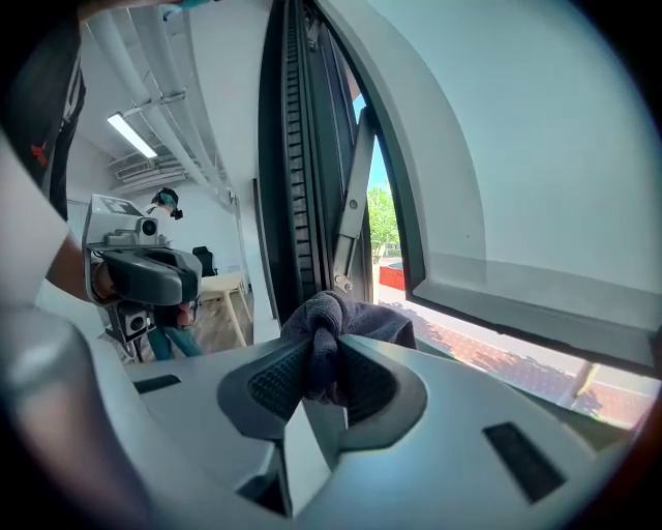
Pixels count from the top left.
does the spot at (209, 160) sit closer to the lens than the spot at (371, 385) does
No.
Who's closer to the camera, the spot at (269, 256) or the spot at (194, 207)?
The spot at (269, 256).
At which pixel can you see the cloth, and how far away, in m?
(341, 316), 0.103 m
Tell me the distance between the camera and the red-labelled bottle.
Not found.
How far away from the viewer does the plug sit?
Not in this picture.
